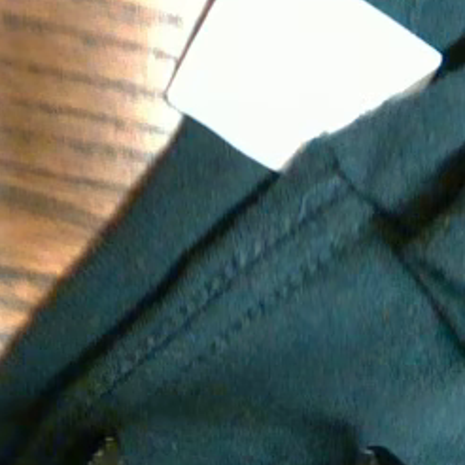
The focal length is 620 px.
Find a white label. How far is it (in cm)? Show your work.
Pixel: (299, 59)
Opposite edges: (206, 15), (363, 113)
Size in pixels = √((363 − 206)² + (113 − 15)²) = 185 px
True size ≈ 2.8 cm
Distance from the camera = focal length × true size ÷ size in pixels = 620 × 2.8 ÷ 185 = 9.4 cm
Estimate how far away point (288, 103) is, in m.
0.094
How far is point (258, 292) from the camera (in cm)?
9.8
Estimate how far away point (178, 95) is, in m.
0.094
